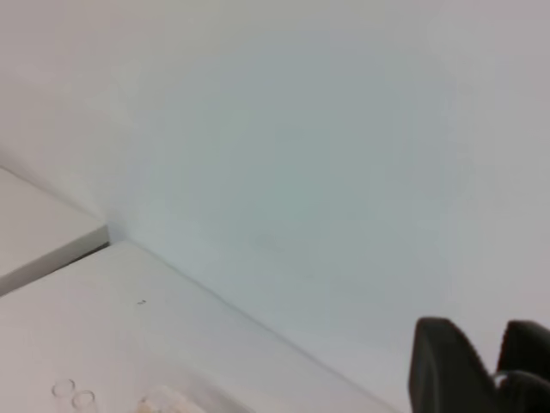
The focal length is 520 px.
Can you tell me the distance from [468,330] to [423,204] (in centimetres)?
12.0

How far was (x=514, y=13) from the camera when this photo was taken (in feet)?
1.126

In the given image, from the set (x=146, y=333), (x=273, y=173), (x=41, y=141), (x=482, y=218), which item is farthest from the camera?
(x=41, y=141)

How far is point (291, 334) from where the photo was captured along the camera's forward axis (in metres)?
0.616

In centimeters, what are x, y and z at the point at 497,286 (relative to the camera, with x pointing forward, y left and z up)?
(42.5, -18.6, -5.2)

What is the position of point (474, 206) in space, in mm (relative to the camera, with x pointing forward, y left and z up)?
(411, -163, 12)

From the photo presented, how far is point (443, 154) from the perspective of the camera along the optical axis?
1.348 feet

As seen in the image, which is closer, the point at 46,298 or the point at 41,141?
the point at 46,298

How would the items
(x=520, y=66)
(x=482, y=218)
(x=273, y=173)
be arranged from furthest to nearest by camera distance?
(x=273, y=173) > (x=482, y=218) > (x=520, y=66)

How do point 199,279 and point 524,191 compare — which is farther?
point 199,279

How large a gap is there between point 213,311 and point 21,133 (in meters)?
0.491

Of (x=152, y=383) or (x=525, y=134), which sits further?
(x=152, y=383)

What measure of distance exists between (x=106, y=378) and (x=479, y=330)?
1.277ft

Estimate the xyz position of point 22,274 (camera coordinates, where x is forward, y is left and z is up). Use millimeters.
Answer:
(748, 345, -74)

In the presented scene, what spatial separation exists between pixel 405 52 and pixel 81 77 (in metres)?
0.476

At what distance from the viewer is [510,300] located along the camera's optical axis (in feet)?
1.386

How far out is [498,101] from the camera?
0.370m

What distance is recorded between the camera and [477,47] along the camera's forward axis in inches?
14.38

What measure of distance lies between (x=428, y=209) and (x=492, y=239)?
5.5 centimetres

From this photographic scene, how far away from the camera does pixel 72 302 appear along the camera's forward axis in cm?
68.8

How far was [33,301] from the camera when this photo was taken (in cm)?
68.9

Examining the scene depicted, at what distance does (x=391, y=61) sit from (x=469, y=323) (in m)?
0.231

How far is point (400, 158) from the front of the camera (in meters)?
0.436
